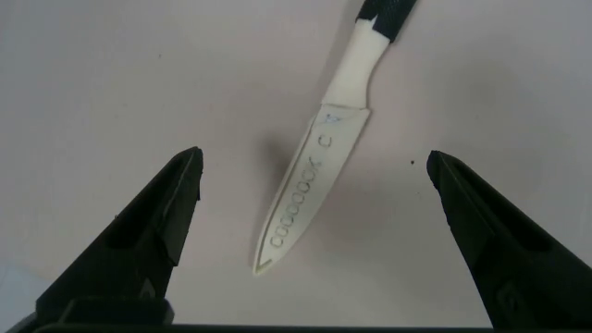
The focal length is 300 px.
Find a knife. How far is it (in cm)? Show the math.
Location: (336, 125)
Edge pixels: (308, 125), (353, 145)
Size in the image = sqrt((353 - 308)**2 + (145 - 125)**2) = 49 px
Real size ~ 2.9 cm
Distance from the camera = focal length * real size / size in the image = 300 * 2.9 / 49 = 17.8 cm
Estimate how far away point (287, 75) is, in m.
0.18
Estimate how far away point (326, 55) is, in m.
0.18
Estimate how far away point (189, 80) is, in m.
0.19
